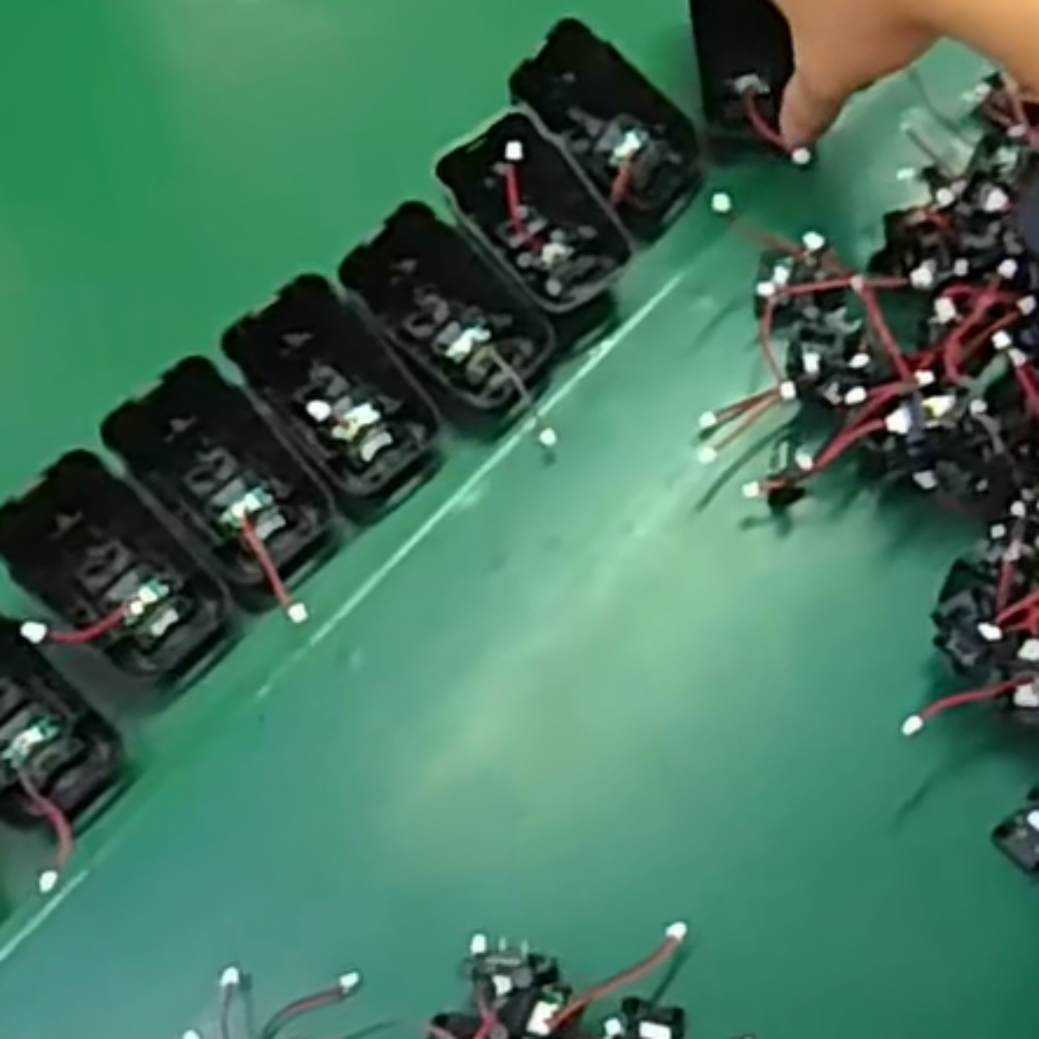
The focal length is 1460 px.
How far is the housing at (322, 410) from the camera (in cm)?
48.9
